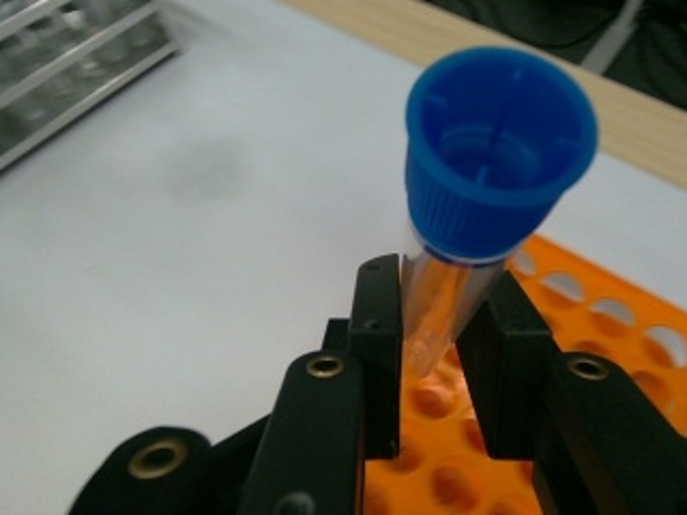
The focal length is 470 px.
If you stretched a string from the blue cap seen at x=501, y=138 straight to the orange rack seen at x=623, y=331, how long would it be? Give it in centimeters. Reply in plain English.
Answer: The distance of the blue cap seen at x=501, y=138 from the orange rack seen at x=623, y=331 is about 15.9 centimeters.
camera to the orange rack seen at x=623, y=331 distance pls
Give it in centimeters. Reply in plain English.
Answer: The depth of the orange rack seen at x=623, y=331 is 17.8 centimeters.
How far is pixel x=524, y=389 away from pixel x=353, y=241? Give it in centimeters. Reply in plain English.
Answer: The real-world distance between pixel x=524, y=389 and pixel x=353, y=241 is approximately 19.5 centimeters.
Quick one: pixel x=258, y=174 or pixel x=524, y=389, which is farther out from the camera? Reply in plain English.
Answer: Given pixel x=524, y=389 and pixel x=258, y=174, the farther one from the lens is pixel x=258, y=174.
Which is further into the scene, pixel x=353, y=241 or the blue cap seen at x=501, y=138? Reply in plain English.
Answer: Looking at pixel x=353, y=241 and the blue cap seen at x=501, y=138, the one further back is pixel x=353, y=241.
